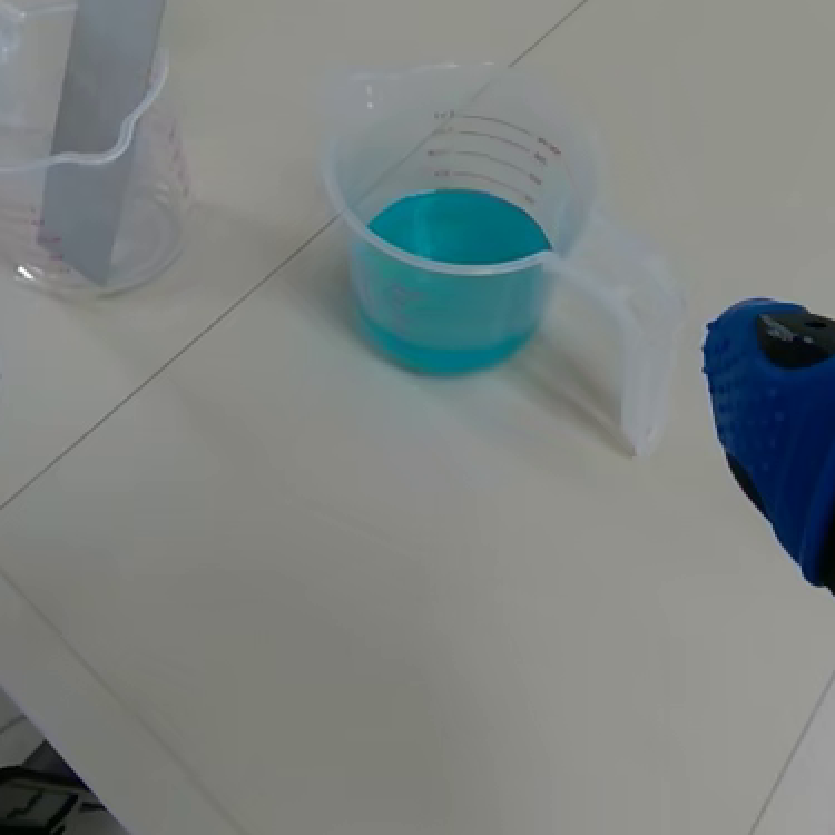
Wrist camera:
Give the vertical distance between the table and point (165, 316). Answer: 0.0 centimeters
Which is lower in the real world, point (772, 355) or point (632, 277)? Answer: point (632, 277)
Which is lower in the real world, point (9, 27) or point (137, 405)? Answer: point (137, 405)
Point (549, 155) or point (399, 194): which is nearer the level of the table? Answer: point (399, 194)
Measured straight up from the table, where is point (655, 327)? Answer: 5.8 centimeters
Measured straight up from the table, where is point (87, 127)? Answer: 5.2 centimeters
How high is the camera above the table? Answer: 29.5 centimeters
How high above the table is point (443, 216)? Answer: 2.4 centimeters
